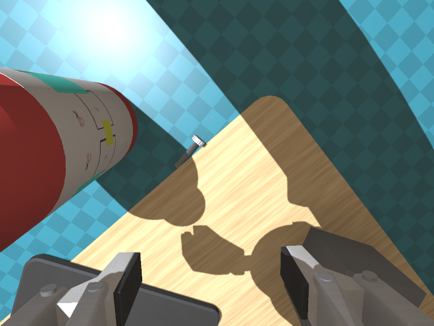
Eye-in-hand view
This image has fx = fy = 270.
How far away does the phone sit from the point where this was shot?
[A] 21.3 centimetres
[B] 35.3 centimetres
A

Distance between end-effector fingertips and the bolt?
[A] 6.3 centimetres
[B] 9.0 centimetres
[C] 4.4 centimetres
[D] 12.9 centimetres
B

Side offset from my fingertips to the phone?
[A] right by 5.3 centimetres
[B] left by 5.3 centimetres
B

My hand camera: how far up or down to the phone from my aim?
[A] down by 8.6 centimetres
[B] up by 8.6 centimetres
A

